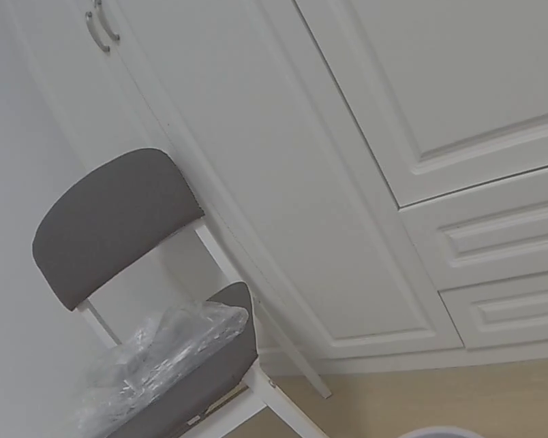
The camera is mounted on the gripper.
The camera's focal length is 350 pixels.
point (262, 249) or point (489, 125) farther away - point (262, 249)
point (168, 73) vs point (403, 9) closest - point (403, 9)
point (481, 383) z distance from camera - 62.8 cm
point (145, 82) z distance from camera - 75.7 cm
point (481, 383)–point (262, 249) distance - 58.7 cm
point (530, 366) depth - 57.4 cm
